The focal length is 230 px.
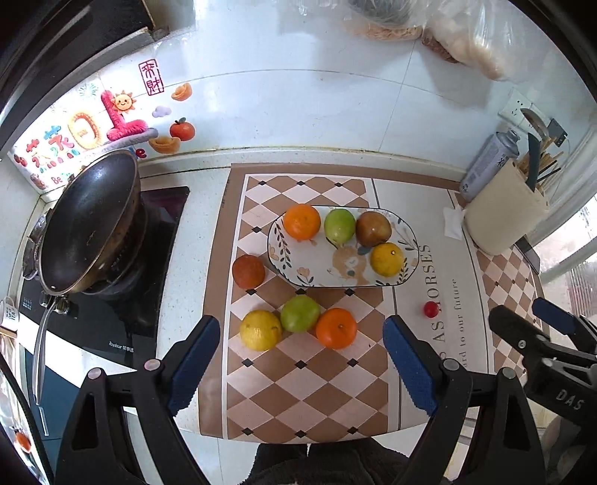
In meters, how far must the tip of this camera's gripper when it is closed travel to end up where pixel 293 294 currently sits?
0.249

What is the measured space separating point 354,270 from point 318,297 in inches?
3.10

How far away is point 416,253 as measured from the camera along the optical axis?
0.389 meters

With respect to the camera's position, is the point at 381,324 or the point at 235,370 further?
the point at 381,324

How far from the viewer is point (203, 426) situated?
269mm

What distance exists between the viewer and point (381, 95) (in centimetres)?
34.1

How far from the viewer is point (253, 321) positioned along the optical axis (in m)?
0.301

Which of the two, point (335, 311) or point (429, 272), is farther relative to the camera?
point (429, 272)

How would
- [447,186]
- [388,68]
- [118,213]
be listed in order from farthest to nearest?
[447,186]
[118,213]
[388,68]

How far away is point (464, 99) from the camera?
0.988ft

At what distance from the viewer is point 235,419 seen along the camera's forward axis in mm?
282

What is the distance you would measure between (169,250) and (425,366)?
45.1 centimetres

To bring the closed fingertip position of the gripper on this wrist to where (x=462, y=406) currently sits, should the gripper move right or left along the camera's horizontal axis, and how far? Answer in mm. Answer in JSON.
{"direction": "right", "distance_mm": 53}

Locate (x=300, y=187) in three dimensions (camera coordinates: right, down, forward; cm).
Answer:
(0.0, -14.3, 47.8)

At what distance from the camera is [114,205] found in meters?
0.364

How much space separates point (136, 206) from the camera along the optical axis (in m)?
0.302

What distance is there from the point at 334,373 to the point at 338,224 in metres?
0.243

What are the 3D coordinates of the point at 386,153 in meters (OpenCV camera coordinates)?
(0.205, -0.238, 0.481)

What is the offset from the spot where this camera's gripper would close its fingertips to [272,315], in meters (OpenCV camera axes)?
(-0.039, 0.054, 0.187)

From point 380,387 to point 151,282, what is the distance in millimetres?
450

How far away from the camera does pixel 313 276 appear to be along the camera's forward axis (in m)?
0.381

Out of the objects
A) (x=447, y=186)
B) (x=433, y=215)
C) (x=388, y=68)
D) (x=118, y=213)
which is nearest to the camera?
(x=388, y=68)

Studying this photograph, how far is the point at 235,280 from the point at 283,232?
0.404 ft

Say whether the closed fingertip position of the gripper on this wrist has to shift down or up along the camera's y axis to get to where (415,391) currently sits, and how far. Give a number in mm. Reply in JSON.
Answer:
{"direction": "down", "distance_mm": 21}

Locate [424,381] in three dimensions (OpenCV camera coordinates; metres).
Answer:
(0.047, 0.049, 0.067)

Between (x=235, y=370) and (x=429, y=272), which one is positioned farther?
(x=429, y=272)

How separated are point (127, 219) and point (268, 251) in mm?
243
